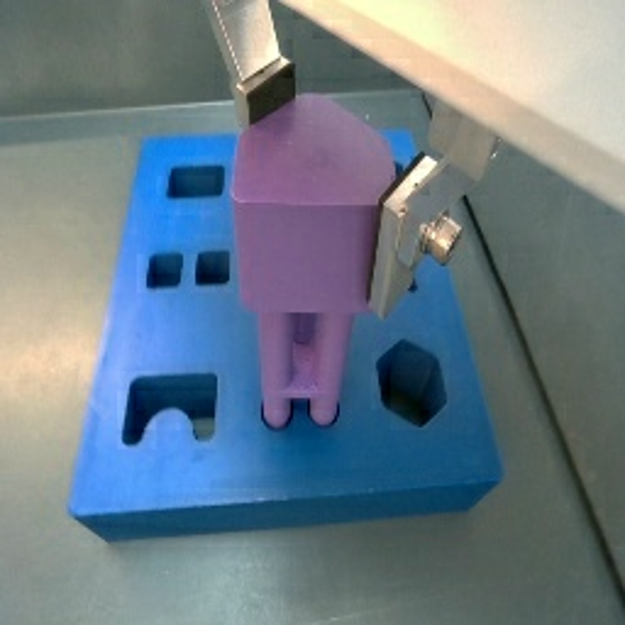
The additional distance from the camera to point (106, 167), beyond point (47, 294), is 7.0 cm.
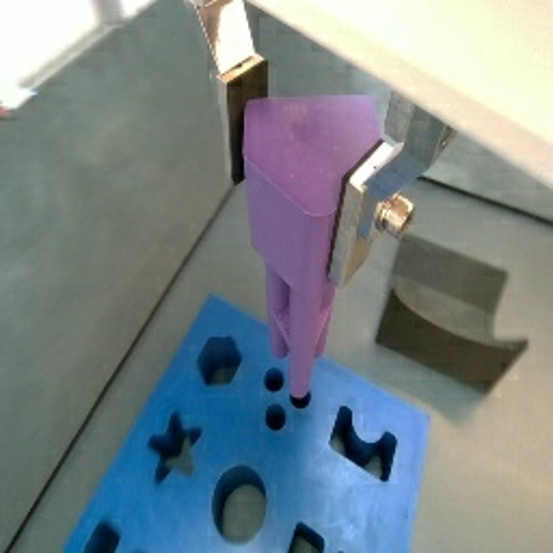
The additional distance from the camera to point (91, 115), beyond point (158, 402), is 4.6 cm.
